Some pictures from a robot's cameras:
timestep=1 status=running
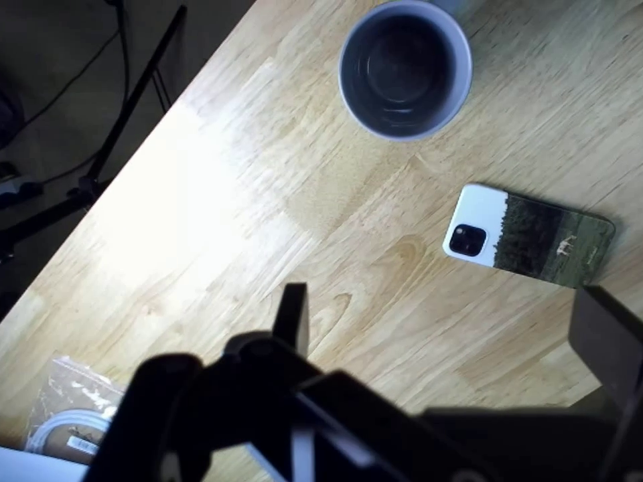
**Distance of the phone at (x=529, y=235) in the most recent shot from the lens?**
0.455 metres.

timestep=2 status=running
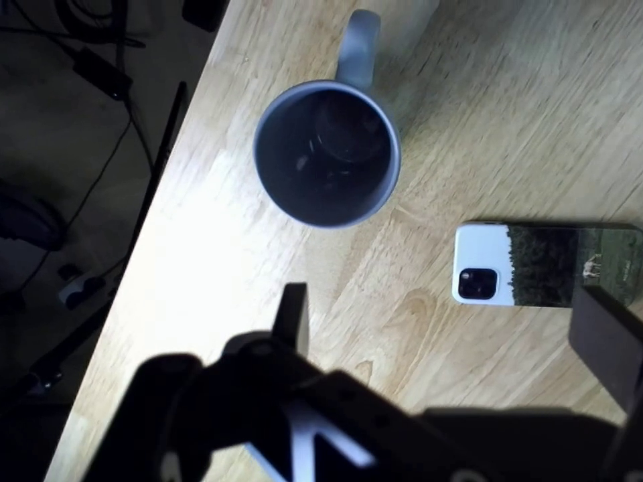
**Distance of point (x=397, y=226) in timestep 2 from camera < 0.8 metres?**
Yes.

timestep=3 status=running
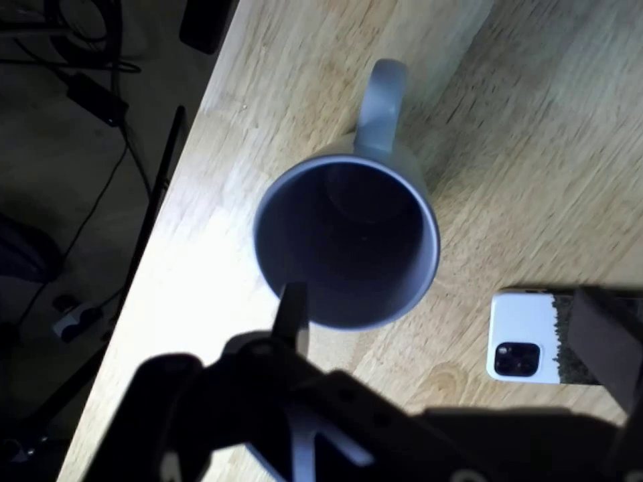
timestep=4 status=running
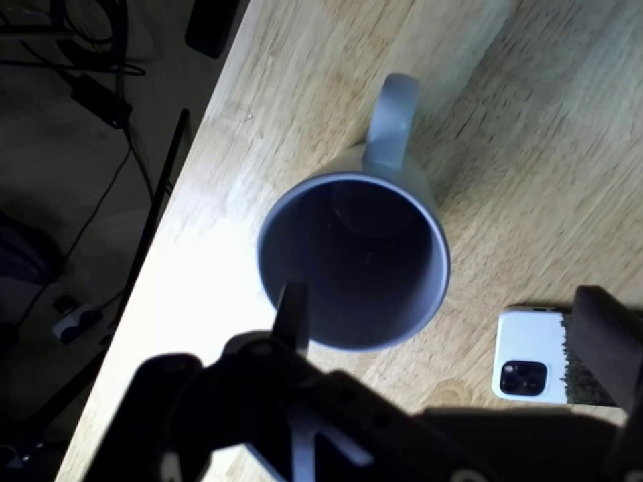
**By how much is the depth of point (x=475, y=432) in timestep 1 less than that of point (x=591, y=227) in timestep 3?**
0.230 metres.

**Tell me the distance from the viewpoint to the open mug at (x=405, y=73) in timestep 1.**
0.419 metres.

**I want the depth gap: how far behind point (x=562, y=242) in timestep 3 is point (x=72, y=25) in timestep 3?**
0.715 metres.

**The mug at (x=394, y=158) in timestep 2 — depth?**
0.272 metres.

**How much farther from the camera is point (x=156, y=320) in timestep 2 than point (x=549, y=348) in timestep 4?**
0.171 metres.

